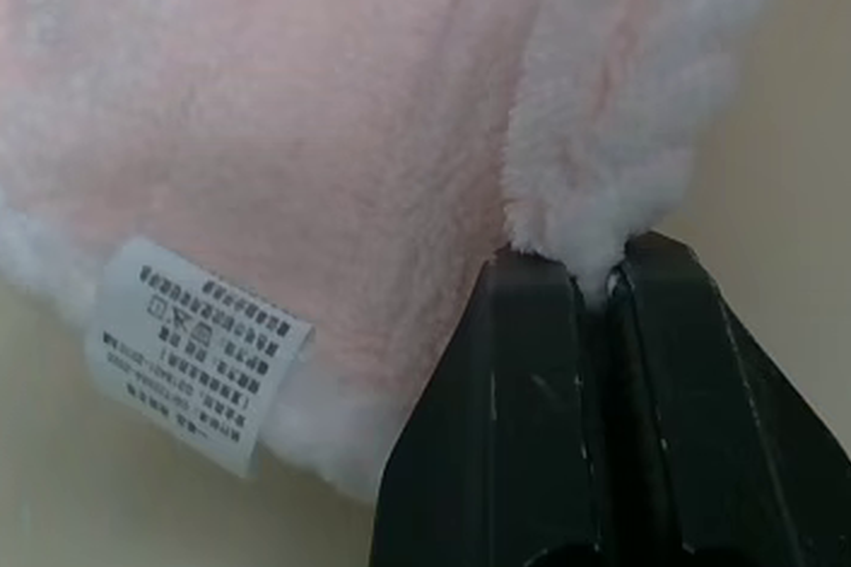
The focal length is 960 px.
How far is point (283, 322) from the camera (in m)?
0.103
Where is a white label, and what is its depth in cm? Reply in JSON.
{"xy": [201, 351], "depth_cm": 10.4}
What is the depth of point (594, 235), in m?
0.080
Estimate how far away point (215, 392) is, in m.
0.102
